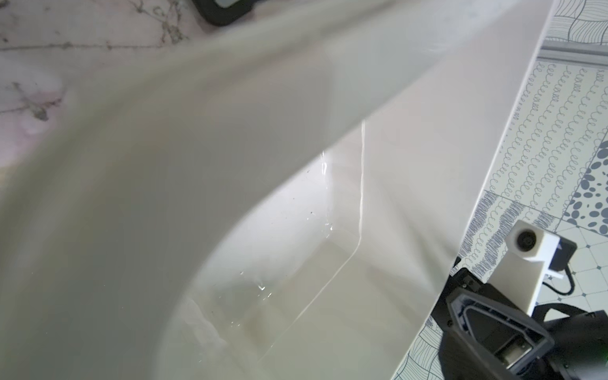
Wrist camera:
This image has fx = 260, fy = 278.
depth of the spot at 604,254 (cm) = 50.8
farther target (the spot at 448,354, the spot at 327,226) = spot at 327,226
farther target (the spot at 590,25, the spot at 68,69) = spot at 590,25
